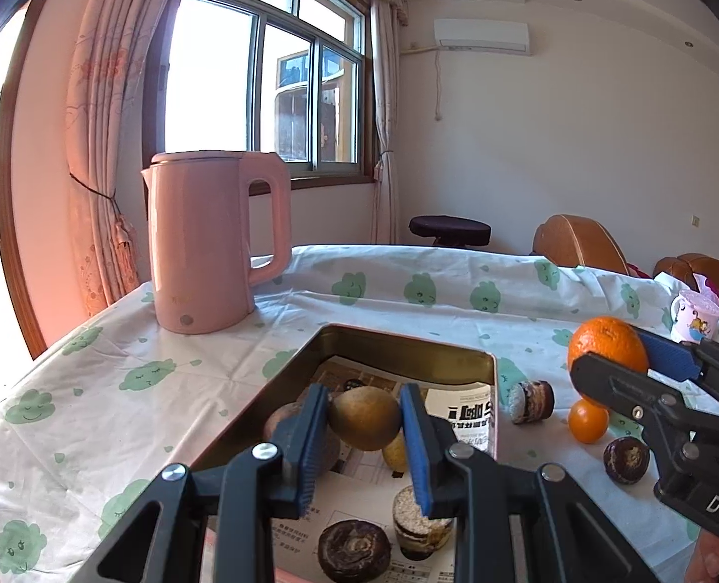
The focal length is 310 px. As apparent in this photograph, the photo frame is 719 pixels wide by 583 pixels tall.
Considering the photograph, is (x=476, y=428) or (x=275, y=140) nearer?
(x=476, y=428)

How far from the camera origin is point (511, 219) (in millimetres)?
2247

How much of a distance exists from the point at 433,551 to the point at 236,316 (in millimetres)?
329

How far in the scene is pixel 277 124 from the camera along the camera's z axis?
144.8 cm

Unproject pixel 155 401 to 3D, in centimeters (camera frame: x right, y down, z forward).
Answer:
(-18.4, 9.5, 21.8)

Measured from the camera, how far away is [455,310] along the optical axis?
0.39 metres

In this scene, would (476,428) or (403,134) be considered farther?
(403,134)

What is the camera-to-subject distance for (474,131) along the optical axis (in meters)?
2.14

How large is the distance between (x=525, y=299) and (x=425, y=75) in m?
2.55

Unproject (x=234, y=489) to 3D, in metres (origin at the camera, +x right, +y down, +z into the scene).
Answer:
(-0.030, 0.047, 0.058)

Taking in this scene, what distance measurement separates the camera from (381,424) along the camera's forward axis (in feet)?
0.33

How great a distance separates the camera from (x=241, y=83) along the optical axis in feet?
3.73

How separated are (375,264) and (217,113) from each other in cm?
118.9

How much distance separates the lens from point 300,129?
5.357 ft

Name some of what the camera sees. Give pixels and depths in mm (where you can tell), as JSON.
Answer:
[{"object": "brown pear-like fruit", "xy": [284, 419]}, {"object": "layered cake cup", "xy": [420, 530], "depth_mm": 108}, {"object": "chocolate roll", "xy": [531, 401], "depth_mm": 196}, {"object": "open tin", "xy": [490, 375]}, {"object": "dark fruit", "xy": [626, 459]}]

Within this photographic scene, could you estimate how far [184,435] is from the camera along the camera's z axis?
0.19 m

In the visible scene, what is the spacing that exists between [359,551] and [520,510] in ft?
0.29

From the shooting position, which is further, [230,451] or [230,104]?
[230,104]
